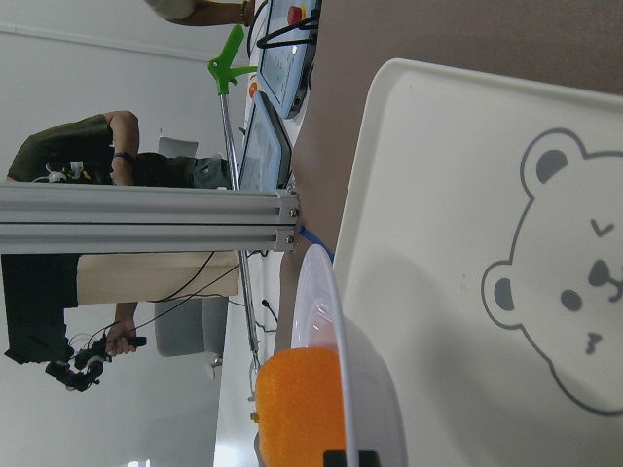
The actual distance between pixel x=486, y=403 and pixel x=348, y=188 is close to 19 centimetres.
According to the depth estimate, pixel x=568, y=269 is 20 centimetres from the camera.
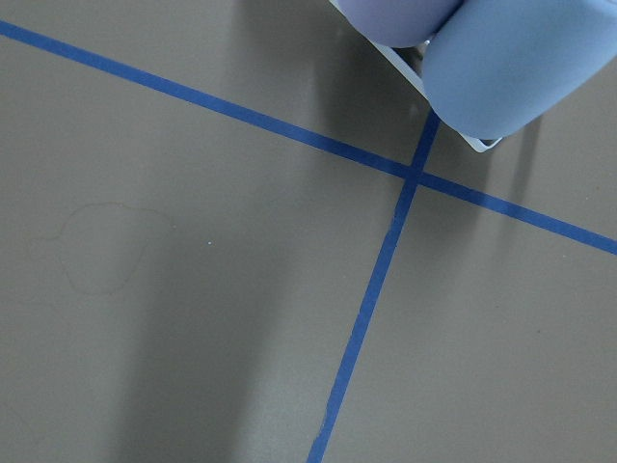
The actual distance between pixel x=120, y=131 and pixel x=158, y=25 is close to 8 centimetres.
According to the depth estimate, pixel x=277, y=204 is 33 centimetres from the camera.
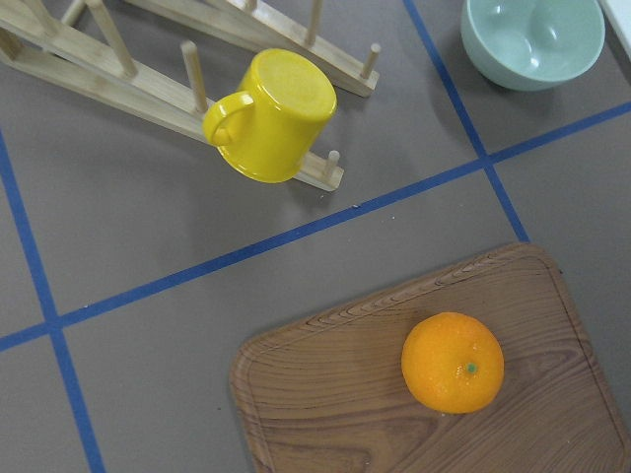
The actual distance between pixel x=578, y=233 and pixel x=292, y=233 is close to 23 centimetres.
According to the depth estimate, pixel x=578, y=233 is 37 centimetres from the camera.
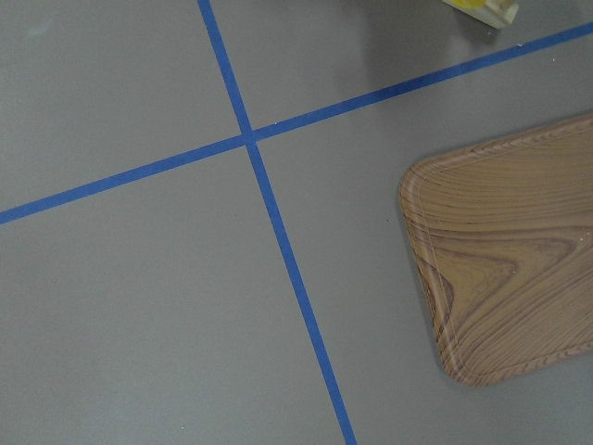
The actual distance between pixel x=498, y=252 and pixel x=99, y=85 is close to 39 centimetres.
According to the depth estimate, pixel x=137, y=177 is 39 centimetres from the camera.
